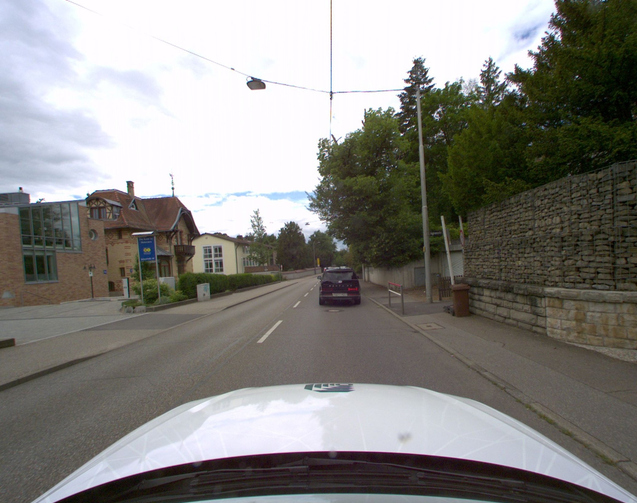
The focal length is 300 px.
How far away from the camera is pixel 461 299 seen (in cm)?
830

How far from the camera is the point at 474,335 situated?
619 cm

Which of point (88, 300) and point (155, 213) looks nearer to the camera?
point (88, 300)

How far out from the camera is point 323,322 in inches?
352

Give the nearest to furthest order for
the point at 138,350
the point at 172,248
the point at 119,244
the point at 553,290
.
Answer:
the point at 553,290, the point at 138,350, the point at 119,244, the point at 172,248

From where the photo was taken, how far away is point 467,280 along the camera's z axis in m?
8.64

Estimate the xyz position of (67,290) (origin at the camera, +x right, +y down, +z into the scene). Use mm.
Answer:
(-17924, 2772, 21622)

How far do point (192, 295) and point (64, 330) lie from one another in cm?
869

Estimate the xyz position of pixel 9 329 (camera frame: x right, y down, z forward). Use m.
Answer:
(-11.74, 2.95, 11.47)

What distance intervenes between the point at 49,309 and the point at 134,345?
13892 mm

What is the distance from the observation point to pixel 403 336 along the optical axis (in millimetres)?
6659

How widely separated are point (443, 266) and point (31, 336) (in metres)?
20.6

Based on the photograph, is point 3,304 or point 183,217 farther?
point 183,217

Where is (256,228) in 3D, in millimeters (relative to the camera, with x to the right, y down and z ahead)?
(-13412, -4762, 66107)

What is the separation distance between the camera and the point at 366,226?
19.8m

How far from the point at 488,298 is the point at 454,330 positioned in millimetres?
1598

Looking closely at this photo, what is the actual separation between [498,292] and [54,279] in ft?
86.9

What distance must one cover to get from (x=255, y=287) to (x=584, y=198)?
30054 mm

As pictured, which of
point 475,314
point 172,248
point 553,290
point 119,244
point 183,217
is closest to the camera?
point 553,290

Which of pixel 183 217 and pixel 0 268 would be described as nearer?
pixel 0 268

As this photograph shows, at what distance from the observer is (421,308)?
34.5 feet

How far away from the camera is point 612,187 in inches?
190

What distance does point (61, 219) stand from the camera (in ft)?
71.6
